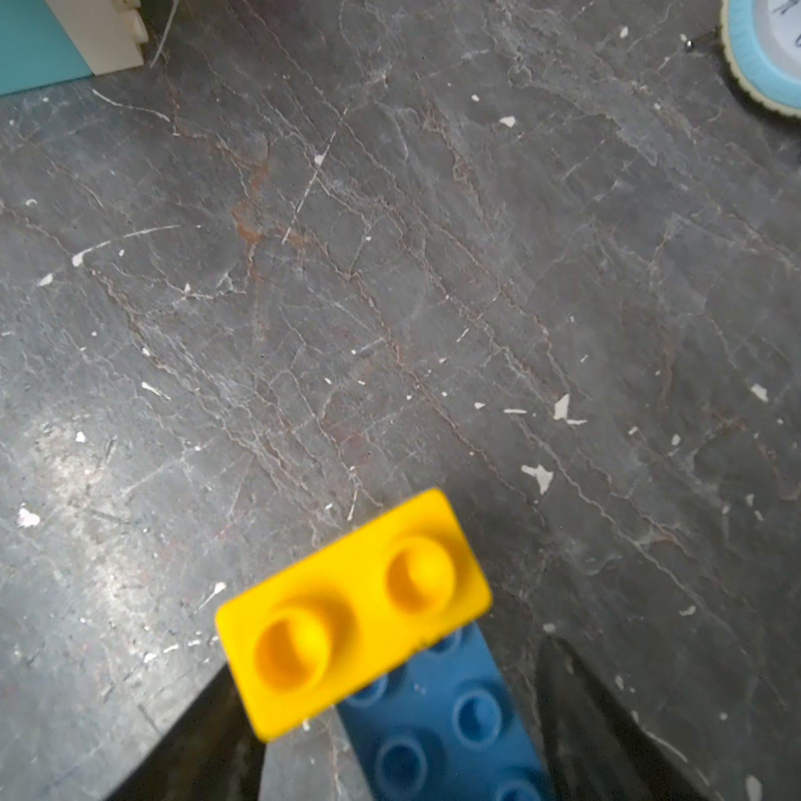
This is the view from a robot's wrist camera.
In the left-right direction, the blue brick located at <442, 743> is displaced from the claw by 5 mm to the right.
In the left-right direction, the small yellow lego brick located at <335, 621> is displaced from the claw by 9 mm to the left.
On the wrist cam picture, the small yellow lego brick located at <335, 621> is away from where the fingers aim, vertically, by 42 mm up.
The z-distance from the camera to the small yellow lego brick located at <335, 621> is 53 mm.
